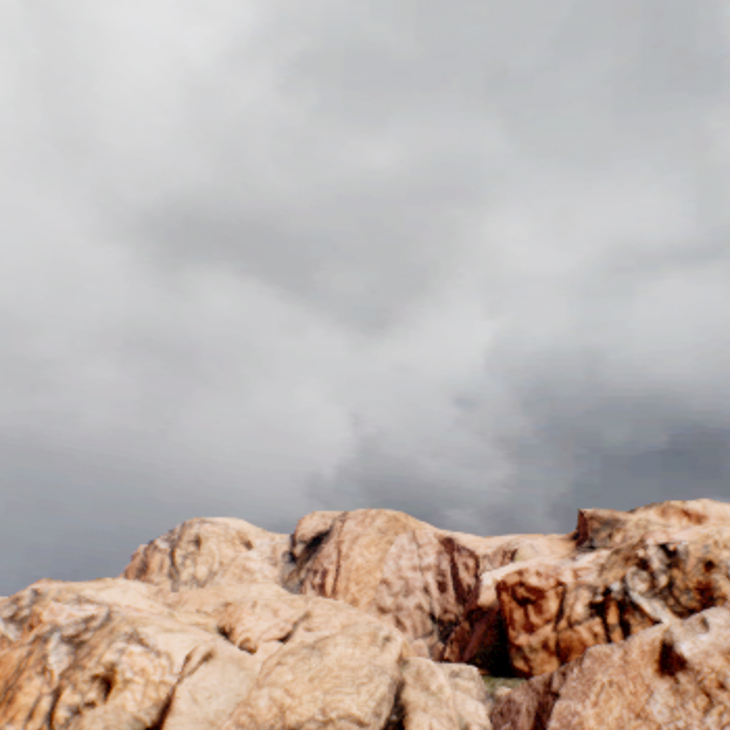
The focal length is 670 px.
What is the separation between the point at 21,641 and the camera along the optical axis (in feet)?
200

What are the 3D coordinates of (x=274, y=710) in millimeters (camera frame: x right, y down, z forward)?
(-1316, 5110, 9286)

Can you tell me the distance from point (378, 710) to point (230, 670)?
192 inches

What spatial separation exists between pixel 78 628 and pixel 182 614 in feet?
55.7

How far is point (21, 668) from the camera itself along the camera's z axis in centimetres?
5336

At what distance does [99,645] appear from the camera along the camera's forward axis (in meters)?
51.8

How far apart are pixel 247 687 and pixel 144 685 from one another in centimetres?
4285

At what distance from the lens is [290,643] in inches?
428

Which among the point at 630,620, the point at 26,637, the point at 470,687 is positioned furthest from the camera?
the point at 26,637

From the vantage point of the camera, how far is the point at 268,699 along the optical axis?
955 cm

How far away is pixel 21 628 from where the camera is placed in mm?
65286

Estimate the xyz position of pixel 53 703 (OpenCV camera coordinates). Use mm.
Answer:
(-22767, 25340, 48511)

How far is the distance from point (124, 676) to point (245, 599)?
23.6 m

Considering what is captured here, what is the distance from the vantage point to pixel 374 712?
878 centimetres

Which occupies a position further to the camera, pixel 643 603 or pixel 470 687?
pixel 643 603

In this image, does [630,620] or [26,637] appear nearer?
[630,620]

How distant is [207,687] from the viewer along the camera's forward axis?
12114 millimetres

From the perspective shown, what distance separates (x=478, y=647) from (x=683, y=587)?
24771 millimetres

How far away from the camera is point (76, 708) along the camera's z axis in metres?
48.0

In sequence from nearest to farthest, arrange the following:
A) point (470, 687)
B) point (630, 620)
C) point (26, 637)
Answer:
point (470, 687), point (630, 620), point (26, 637)

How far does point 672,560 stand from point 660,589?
3.06 m

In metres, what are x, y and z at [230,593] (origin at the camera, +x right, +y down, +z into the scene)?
(-15.70, 27.76, 78.10)
